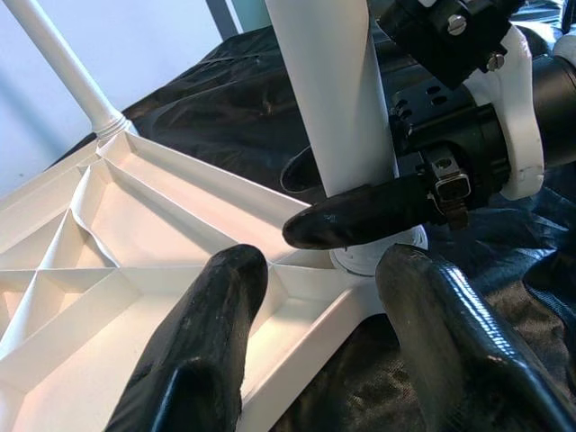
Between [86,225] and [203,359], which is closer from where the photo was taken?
[203,359]

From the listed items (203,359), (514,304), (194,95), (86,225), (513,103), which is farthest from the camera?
(194,95)

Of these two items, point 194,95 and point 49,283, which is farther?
point 194,95

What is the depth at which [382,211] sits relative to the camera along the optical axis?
0.147 metres

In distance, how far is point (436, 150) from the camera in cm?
14.2

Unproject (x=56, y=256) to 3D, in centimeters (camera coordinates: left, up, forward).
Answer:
(17.8, -3.2, 27.9)

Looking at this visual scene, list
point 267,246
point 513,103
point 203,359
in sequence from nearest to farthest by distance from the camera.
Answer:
point 203,359, point 513,103, point 267,246

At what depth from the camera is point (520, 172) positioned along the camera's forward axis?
13.6cm

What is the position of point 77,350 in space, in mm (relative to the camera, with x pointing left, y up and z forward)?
(136, -86, 234)

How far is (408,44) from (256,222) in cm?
16.8

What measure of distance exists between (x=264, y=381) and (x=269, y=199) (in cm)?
12.5

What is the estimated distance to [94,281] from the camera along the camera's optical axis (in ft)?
0.820

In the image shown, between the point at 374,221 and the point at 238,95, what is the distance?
0.358 m

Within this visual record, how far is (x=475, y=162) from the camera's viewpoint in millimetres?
139

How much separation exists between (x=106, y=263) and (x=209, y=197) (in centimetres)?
9.4

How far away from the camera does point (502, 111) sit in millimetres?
130

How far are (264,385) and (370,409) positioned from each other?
0.049 meters

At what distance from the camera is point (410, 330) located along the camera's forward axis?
3.17 inches

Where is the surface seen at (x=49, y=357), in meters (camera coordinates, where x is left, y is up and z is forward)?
(0.147, -0.087, 0.223)

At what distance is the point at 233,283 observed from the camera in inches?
3.08

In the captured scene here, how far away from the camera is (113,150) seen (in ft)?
1.412
